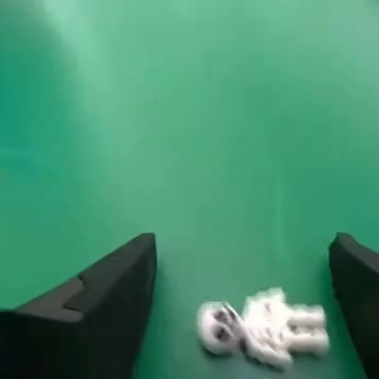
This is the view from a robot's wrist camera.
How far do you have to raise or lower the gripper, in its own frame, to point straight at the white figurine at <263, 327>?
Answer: Down 18 mm.
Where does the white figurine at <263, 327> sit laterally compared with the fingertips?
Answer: Right 4 mm.
